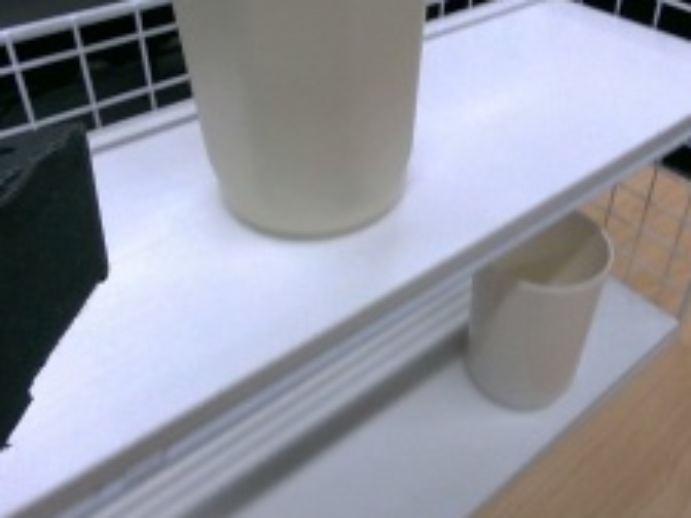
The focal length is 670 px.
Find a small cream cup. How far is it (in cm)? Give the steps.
Location: (532, 316)
Endpoints: (473, 287), (591, 326)
Apparent size = sqrt((591 - 473)^2 + (326 - 287)^2) = 124 px
Real size ≈ 6.4 cm
Depth = focal length * real size / apparent size = 670 * 6.4 / 124 = 34.6 cm
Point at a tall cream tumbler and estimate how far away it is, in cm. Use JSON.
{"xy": [306, 23], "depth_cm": 17.5}
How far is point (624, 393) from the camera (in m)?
0.416
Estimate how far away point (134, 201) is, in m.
0.243
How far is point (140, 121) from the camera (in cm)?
28.6
